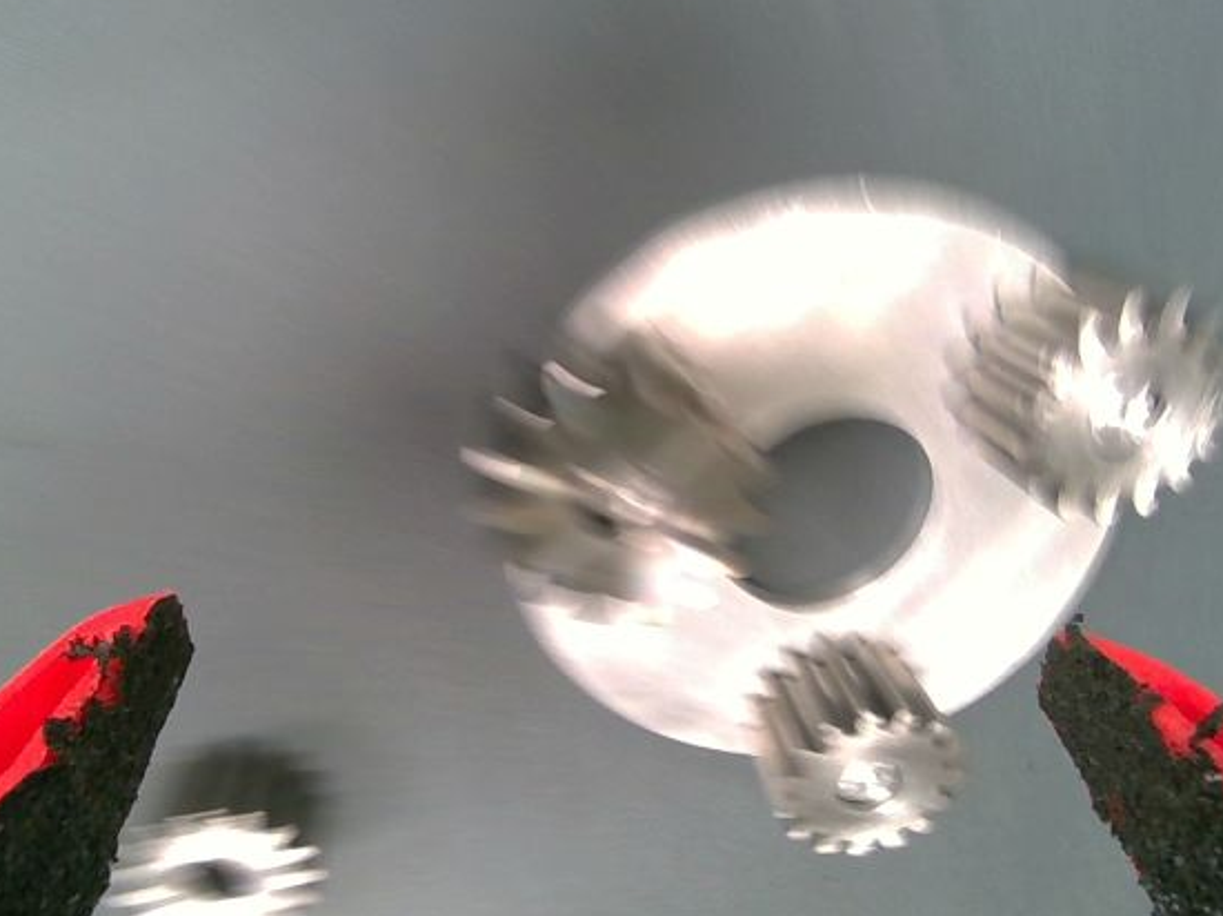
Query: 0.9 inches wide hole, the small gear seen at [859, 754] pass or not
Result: No.
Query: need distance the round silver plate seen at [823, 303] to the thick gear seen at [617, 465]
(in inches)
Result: 2.3 inches.
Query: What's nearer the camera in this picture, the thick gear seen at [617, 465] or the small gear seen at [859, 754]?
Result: The thick gear.
